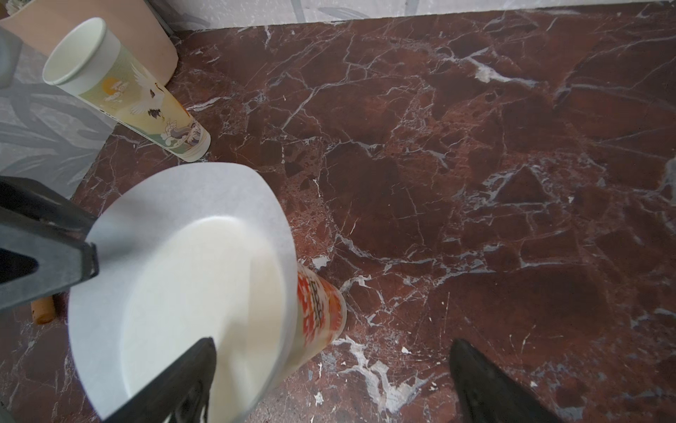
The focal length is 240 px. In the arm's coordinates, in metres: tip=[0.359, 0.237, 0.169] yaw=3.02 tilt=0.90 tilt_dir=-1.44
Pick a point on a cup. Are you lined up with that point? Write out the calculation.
Cup: pixel (92, 68)
Where the gripper would land if lowered straight down: (379, 331)
Offset right in the picture ~ -0.261 m
Offset up in the picture ~ 0.237 m
Picture right, in the arm's axes = (cos(yaw), sin(yaw)) = (cos(3.02), sin(3.02)) = (-0.993, 0.121)
Picture up, in the arm's axes = (-sin(yaw), cos(yaw)) = (-0.121, -0.993)
Move = offset right * picture right + offset up * picture up = -0.261 * (-0.993, 0.121) + 0.237 * (-0.121, -0.993) = (0.230, -0.267) m
New position = tip + move = (0.359, 0.237) + (0.230, -0.267) = (0.589, -0.030) m
Distance to move = sqrt(0.230**2 + (-0.267)**2) = 0.352 m
Lined up (within 0.02 m)? 0.352 >= 0.02, so no
